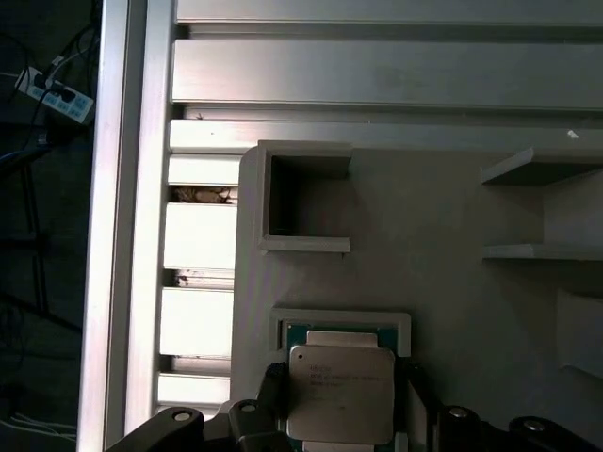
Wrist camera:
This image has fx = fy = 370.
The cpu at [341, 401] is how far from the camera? 14.0 cm
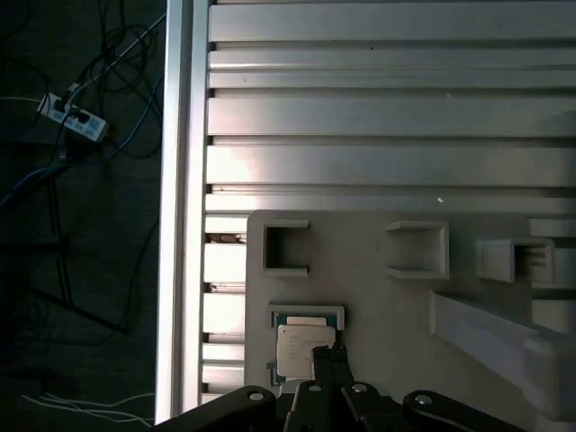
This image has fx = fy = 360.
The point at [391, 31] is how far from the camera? 28.5 cm
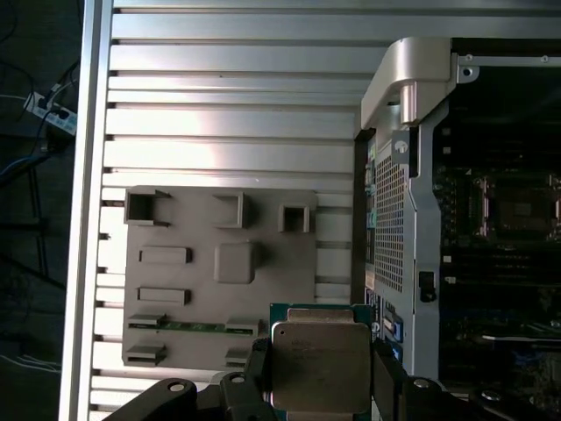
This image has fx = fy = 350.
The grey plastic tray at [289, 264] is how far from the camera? 39.4 cm
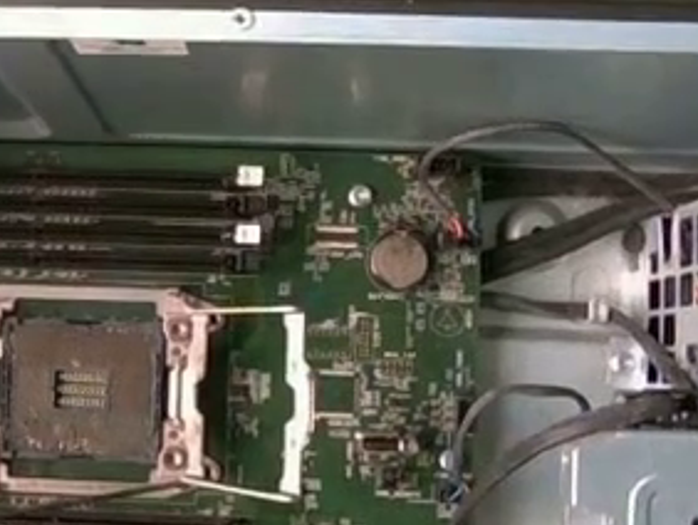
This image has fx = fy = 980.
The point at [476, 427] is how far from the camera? 37.0 cm
